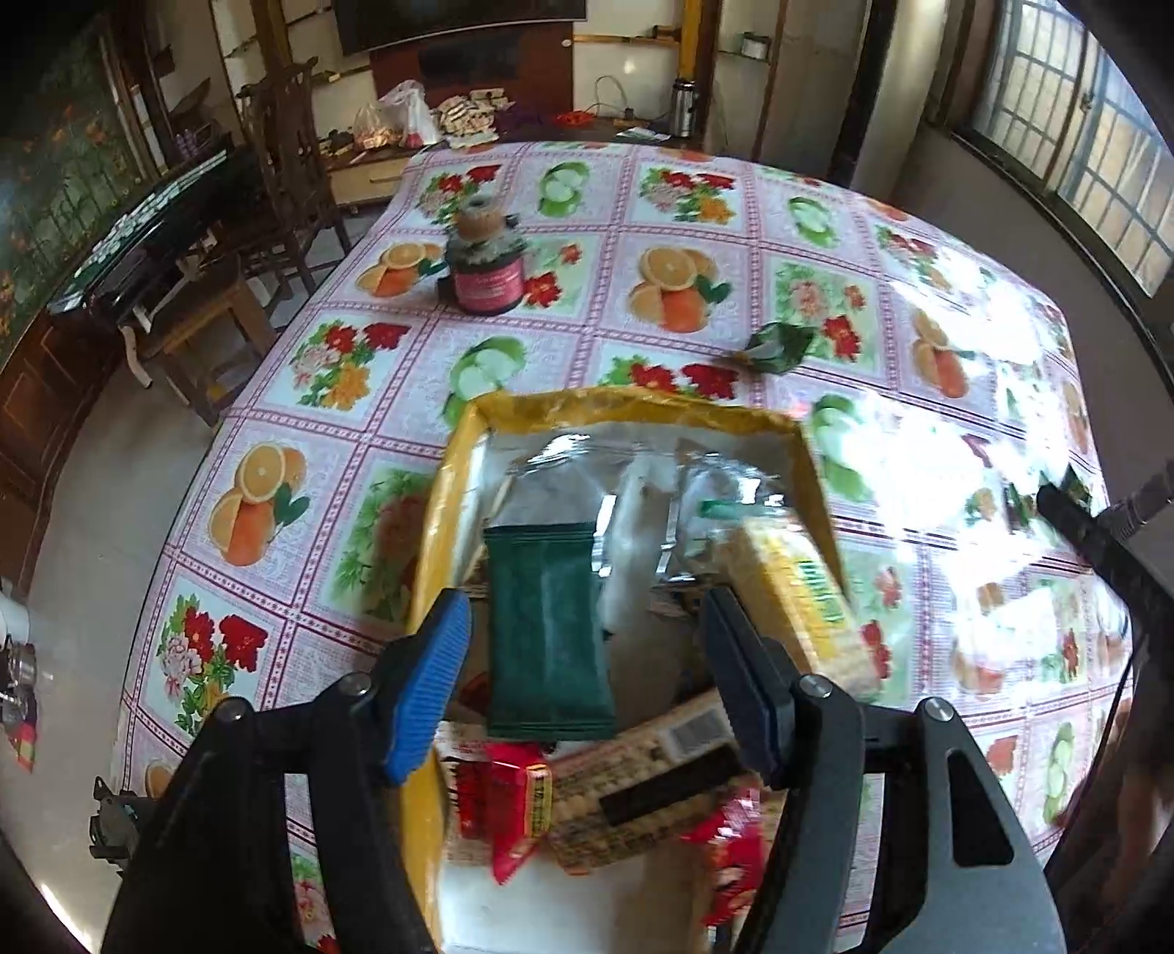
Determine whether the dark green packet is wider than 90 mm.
nope

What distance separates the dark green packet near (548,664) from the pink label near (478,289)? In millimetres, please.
roughly 253 mm

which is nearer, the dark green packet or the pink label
the dark green packet

